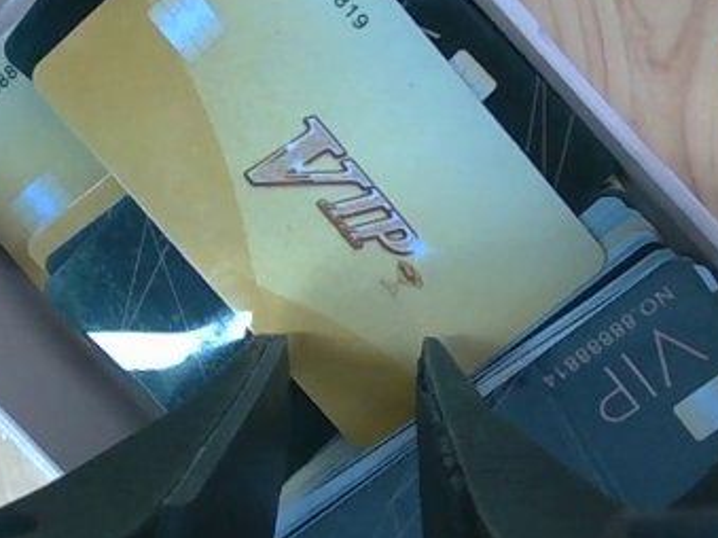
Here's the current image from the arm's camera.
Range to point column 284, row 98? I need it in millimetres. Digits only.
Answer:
146
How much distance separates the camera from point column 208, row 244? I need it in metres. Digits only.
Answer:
0.152
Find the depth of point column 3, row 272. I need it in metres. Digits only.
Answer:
0.168
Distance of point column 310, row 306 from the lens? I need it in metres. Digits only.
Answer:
0.153
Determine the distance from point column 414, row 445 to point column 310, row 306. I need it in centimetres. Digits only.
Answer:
2.9
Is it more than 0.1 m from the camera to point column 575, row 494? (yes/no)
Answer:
No
